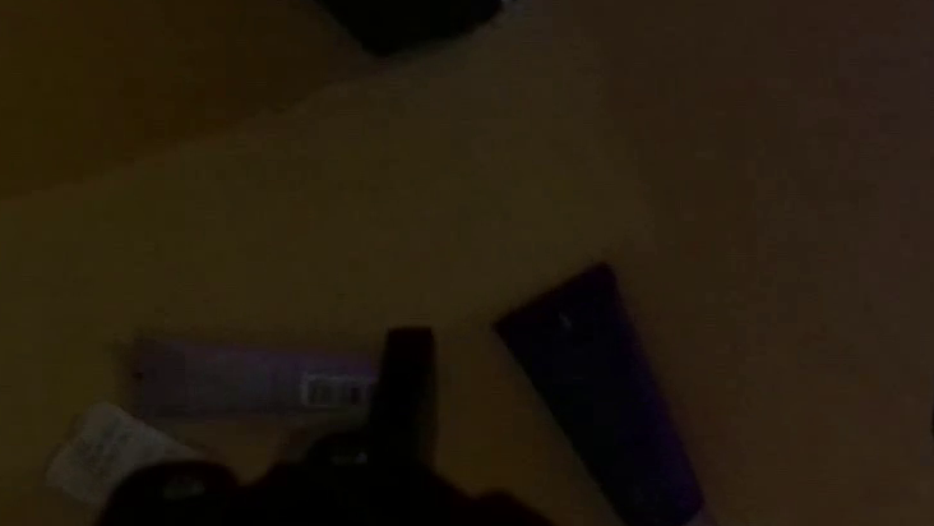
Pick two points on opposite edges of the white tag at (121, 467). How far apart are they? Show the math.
Real size ≈ 3.2 cm
Edges: (100, 504), (145, 425)
Apparent size = √((145 − 100)² + (504 − 425)²) = 91 px
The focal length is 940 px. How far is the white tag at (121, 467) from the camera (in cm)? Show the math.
Distance = focal length × real size / apparent size = 940 × 3.2 / 91 = 33.1 cm
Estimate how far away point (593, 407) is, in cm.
34.5
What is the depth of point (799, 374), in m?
0.367
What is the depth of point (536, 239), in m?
0.338
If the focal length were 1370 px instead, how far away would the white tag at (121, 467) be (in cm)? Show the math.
Distance = focal length × real size / apparent size = 1370 × 3.2 / 91 = 48.2 cm
